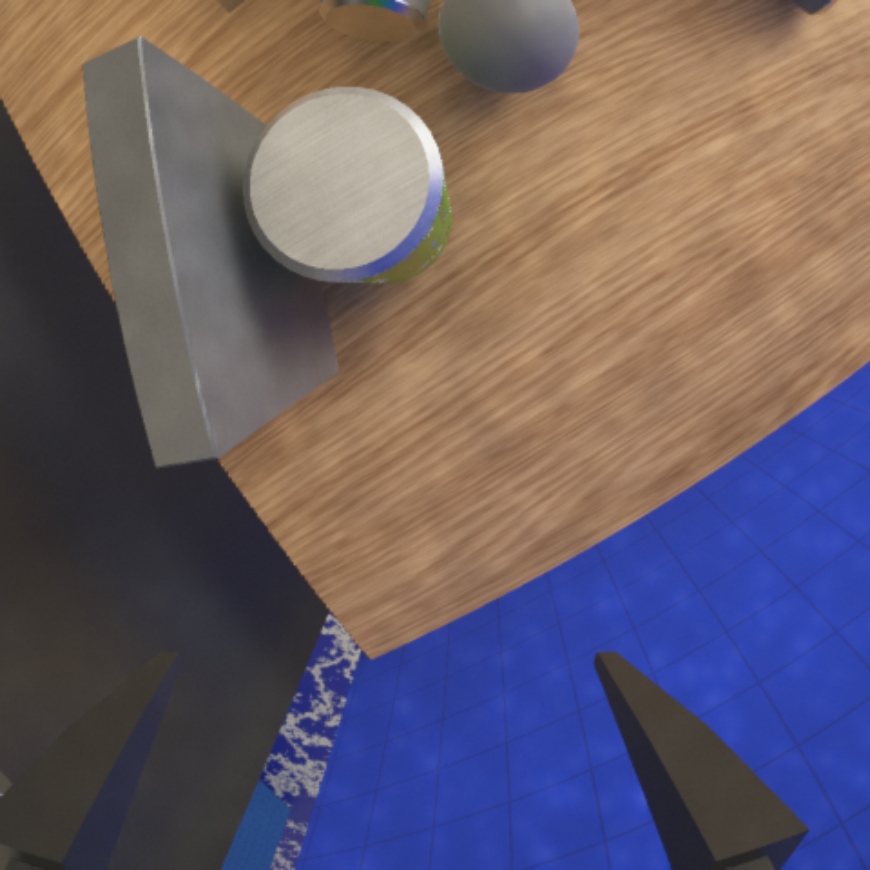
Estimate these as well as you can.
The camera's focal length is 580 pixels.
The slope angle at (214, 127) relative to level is 90 degrees.
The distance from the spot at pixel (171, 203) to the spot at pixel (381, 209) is 63 mm.
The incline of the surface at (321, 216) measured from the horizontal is 0 degrees.
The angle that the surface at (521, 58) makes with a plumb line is 38 degrees.
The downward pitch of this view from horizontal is 75 degrees.
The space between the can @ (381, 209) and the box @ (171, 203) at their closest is 8 mm.
